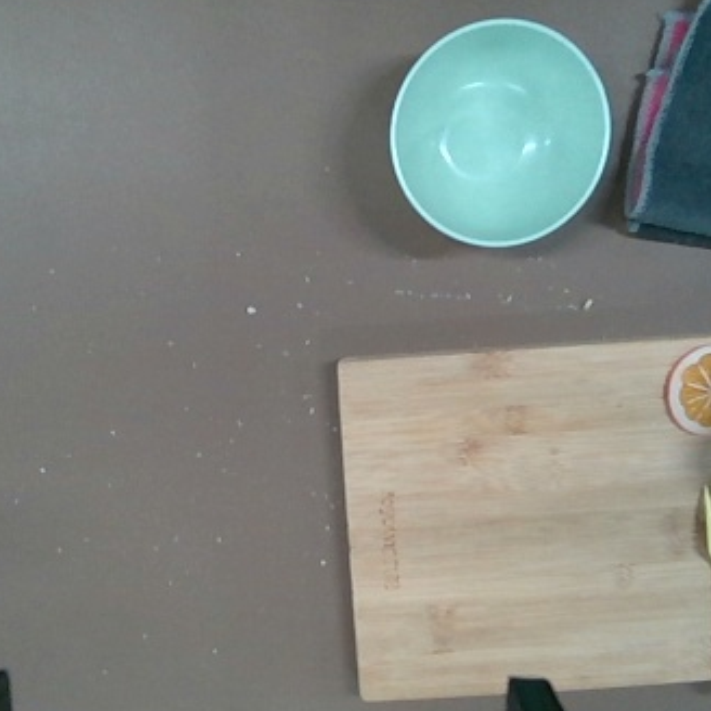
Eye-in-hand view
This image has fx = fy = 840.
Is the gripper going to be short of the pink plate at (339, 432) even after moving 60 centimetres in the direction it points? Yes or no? I don't see a pink plate.
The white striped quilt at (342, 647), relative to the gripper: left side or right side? There isn't a white striped quilt in this view.
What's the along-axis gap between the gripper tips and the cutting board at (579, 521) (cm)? 37.3 centimetres.
